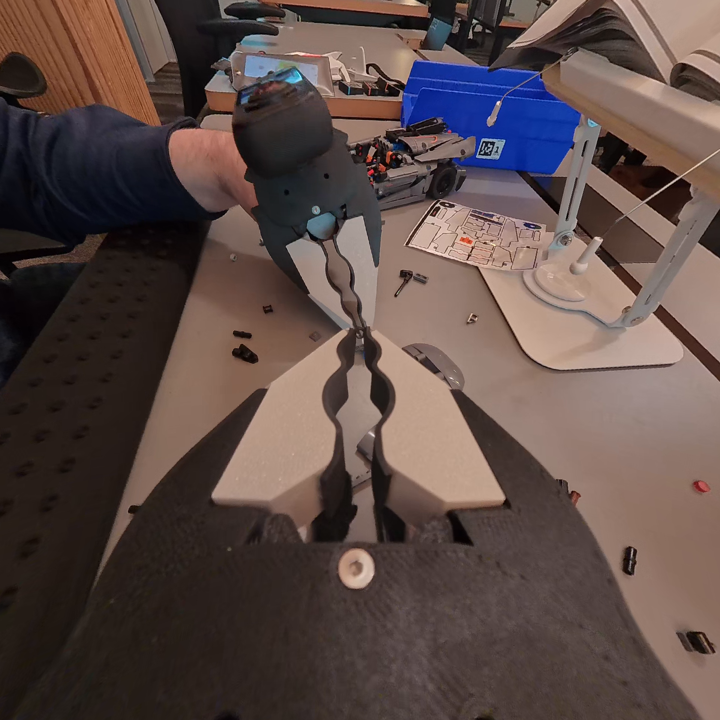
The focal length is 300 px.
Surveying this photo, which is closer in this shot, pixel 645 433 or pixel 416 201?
pixel 645 433

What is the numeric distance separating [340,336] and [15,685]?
0.691ft

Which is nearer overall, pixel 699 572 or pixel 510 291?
pixel 699 572

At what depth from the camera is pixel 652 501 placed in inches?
8.43

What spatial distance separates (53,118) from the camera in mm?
269

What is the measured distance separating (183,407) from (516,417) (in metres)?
0.267

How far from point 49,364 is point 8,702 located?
19.1 centimetres

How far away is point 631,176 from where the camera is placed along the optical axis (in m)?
1.849

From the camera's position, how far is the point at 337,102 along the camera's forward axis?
2.115 ft

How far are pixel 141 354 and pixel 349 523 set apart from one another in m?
0.207

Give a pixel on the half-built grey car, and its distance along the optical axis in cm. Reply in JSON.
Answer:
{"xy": [413, 163], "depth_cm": 42.1}

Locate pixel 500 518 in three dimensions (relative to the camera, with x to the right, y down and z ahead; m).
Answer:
(0.028, 0.032, 0.061)

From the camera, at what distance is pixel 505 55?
357mm

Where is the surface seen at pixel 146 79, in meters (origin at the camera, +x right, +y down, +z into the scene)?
(-2.235, -2.933, 3.156)

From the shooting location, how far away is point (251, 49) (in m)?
0.903

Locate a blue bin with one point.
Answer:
[487,109]

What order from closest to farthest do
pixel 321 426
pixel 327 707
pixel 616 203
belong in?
pixel 327 707
pixel 321 426
pixel 616 203

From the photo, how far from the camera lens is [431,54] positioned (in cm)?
103.6

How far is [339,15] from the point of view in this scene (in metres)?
1.400
